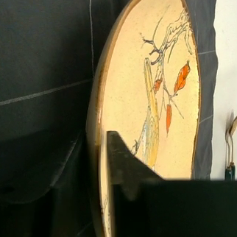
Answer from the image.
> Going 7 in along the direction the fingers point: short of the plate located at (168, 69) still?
No
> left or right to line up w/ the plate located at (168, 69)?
Right
